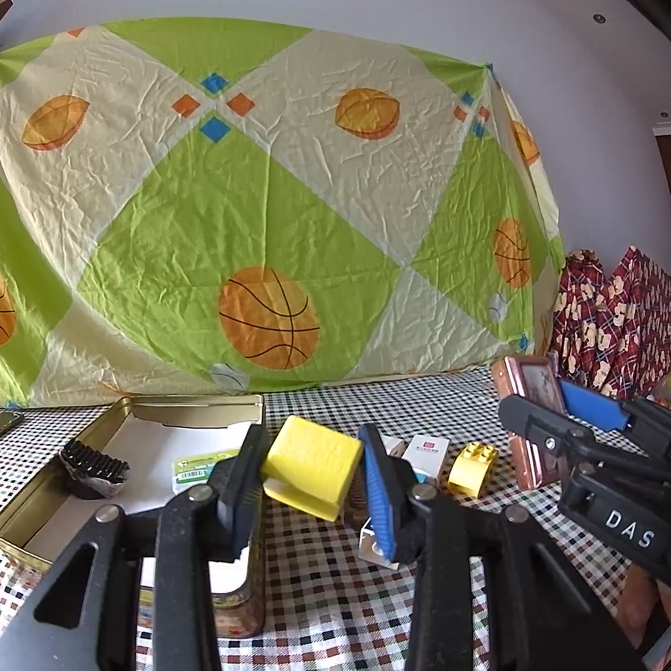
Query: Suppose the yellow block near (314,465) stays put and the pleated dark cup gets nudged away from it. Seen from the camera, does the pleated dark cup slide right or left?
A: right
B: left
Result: B
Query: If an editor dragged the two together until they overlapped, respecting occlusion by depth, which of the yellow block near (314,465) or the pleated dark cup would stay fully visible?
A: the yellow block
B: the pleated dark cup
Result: A
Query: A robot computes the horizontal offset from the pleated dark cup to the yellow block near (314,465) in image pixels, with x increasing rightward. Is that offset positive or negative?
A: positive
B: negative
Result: A
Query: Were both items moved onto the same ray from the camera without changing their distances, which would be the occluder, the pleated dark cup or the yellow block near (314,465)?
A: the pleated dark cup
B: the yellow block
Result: B
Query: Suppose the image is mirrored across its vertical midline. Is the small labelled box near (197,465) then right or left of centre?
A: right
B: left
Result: A
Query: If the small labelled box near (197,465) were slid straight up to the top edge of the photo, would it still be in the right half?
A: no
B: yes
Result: A
